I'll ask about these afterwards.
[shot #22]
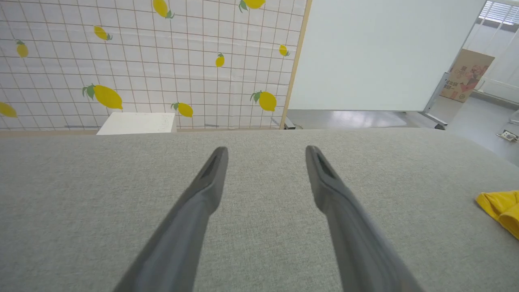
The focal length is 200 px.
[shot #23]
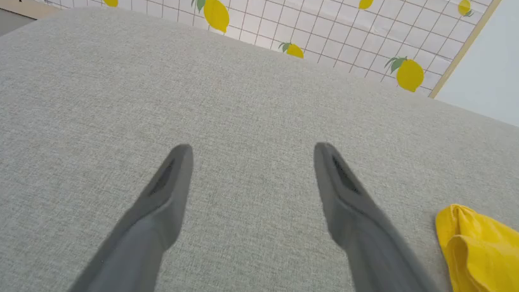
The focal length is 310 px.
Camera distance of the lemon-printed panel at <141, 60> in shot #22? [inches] 25.8
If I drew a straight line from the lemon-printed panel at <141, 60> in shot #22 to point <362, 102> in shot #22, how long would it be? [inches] 46.6
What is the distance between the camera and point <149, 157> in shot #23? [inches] 8.7
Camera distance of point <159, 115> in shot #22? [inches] 29.6
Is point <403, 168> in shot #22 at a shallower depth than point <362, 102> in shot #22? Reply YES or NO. YES
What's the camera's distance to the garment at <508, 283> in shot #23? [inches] 7.4
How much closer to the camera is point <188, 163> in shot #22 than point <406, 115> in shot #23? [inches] 4.4
